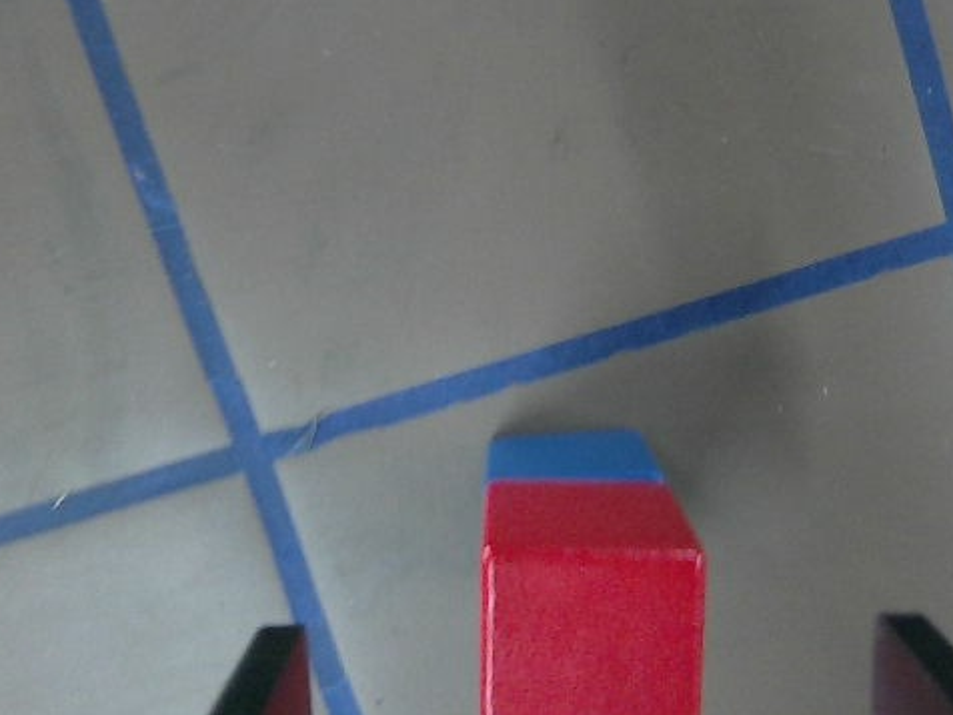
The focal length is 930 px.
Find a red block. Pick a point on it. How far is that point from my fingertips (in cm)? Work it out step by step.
Where the fingertips would meet: pixel (587, 646), depth ≈ 16.0 cm
Red block: pixel (589, 563), depth ≈ 19.8 cm
Ahead = object depth − fingertip depth = 19.8 − 16.0 = 3.8 cm
Right of the fingertips ≈ 0.3 cm
Down from the fingertips ≈ -0.3 cm
Straight-line distance = √(ahead² + right² + down²) = √(3.8² + 0.3² + (-0.3)²) = 3.8 cm
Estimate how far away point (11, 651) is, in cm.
30.6
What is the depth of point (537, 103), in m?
0.286
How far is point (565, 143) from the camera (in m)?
0.288
